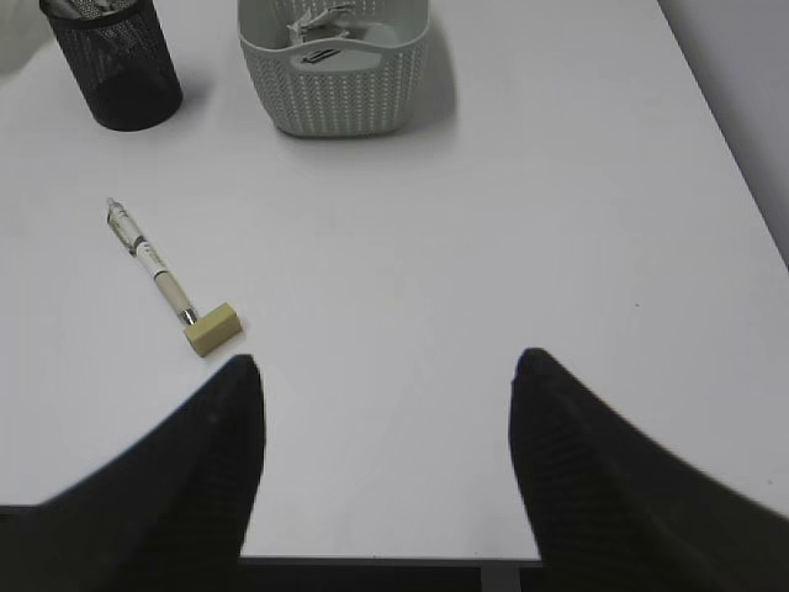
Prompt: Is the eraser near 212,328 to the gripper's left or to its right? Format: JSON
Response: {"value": "left"}

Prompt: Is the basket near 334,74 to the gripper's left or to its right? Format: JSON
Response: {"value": "left"}

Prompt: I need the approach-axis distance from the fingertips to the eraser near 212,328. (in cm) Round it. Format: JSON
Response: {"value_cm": 23}

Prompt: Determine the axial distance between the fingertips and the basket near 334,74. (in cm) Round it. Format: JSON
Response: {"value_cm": 36}

